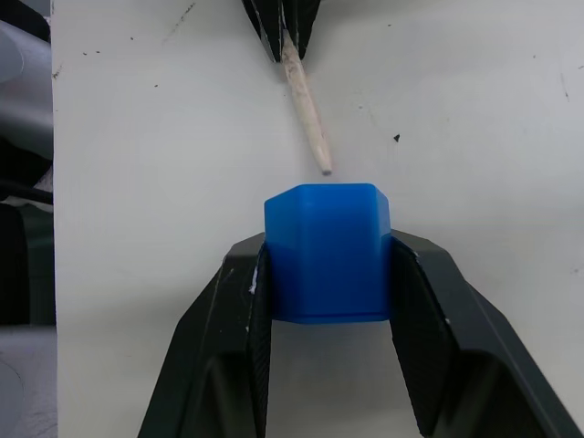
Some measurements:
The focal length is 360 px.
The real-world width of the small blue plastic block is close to 0.028 meters.
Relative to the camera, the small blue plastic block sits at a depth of 0.077 meters.
